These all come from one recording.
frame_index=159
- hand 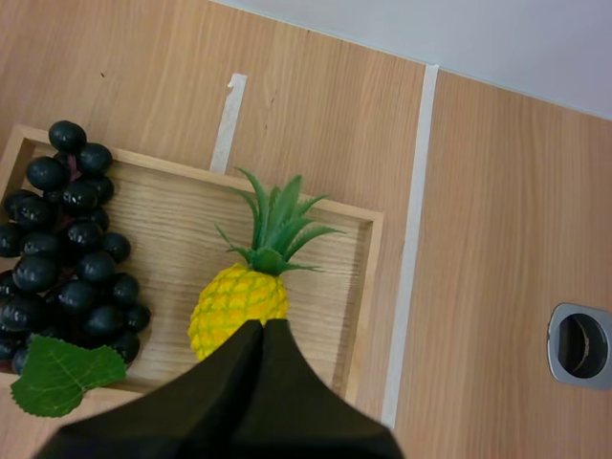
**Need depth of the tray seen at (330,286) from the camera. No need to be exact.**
Around 28cm.

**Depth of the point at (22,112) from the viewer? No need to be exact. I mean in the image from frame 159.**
The point at (22,112) sits about 27cm away.

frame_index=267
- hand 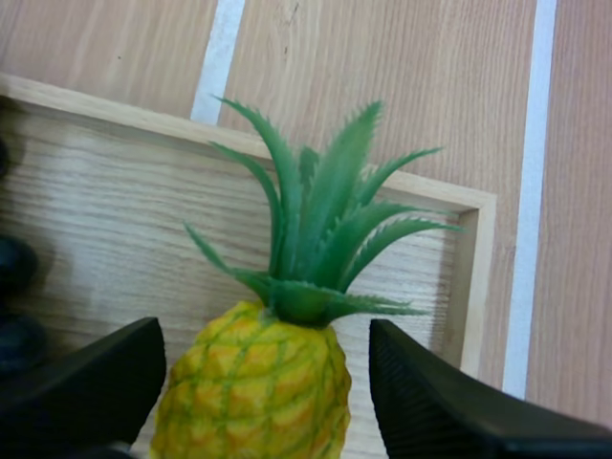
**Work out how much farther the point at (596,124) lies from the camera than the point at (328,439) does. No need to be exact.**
Estimated 10cm.

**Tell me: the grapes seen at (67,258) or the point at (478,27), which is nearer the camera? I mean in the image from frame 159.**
the grapes seen at (67,258)

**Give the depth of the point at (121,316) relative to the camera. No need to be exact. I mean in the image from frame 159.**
I'd say 22cm.

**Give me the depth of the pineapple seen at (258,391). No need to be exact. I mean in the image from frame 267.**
9cm.

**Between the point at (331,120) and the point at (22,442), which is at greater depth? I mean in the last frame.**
It would be the point at (331,120).

